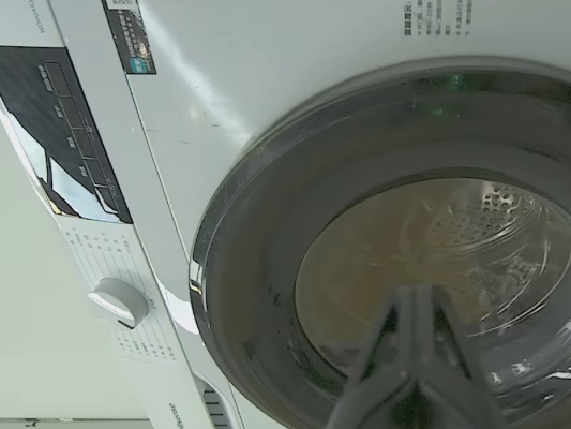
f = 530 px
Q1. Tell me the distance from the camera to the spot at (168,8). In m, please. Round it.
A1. 0.40 metres.

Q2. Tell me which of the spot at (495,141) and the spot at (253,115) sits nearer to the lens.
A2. The spot at (495,141).

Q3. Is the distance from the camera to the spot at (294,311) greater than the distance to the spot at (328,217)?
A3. Yep.

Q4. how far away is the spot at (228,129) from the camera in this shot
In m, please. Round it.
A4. 0.44 metres.

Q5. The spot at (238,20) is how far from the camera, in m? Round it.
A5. 0.40 metres.

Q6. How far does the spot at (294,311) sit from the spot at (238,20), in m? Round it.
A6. 0.27 metres.

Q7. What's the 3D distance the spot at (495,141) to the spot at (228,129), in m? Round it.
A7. 0.20 metres.

